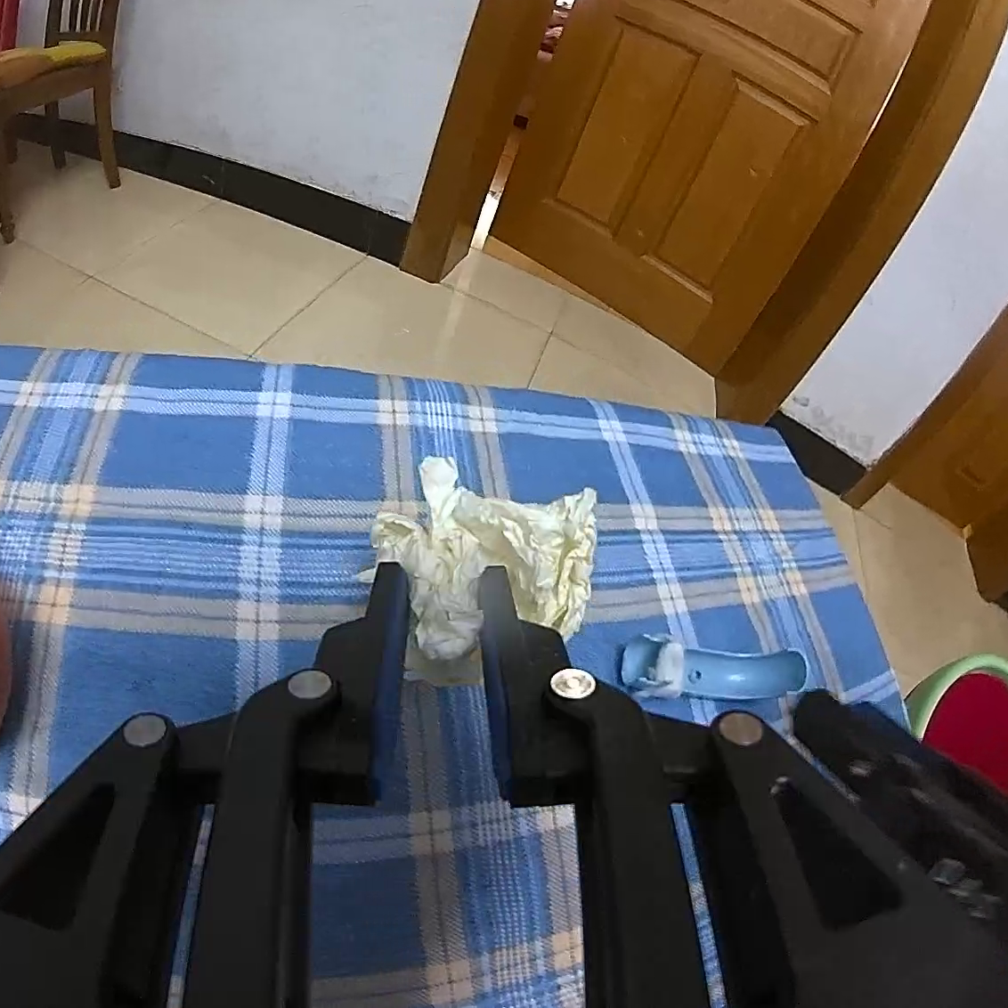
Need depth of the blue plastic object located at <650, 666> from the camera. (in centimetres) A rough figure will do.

16 centimetres.

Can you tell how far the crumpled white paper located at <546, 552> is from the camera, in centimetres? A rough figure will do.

13 centimetres.

